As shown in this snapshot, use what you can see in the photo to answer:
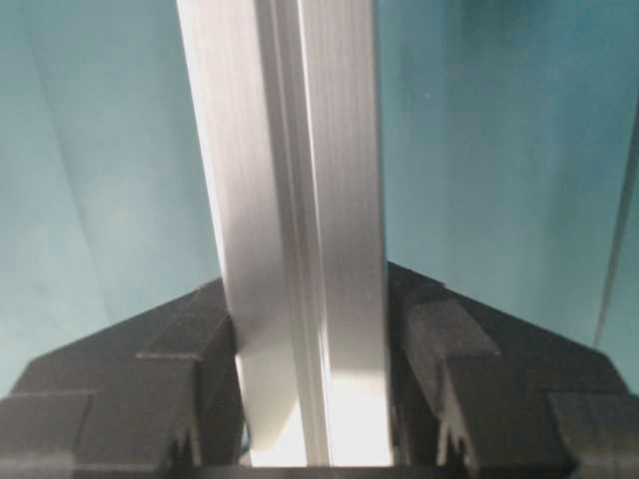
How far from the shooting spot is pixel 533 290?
41.3 cm

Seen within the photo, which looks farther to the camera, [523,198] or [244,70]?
[523,198]

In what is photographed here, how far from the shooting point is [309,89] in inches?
4.09

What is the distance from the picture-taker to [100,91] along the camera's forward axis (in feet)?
1.222

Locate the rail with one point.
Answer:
(290,180)

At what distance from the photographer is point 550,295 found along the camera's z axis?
1.357ft

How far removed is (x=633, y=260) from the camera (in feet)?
1.306

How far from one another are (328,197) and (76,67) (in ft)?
1.000

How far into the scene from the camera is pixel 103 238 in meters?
0.415

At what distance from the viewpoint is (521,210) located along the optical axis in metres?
0.387

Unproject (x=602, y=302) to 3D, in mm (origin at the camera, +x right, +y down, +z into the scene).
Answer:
(183, 34, 414)

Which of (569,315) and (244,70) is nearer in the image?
(244,70)

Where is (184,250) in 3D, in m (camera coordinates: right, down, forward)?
(-0.085, 0.001, 0.420)

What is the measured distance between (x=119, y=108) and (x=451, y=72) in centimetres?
19.0

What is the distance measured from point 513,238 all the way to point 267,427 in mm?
301

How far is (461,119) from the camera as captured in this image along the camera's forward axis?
0.366 meters

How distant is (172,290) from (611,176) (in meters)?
0.281

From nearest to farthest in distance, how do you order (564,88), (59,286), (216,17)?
(216,17) → (564,88) → (59,286)
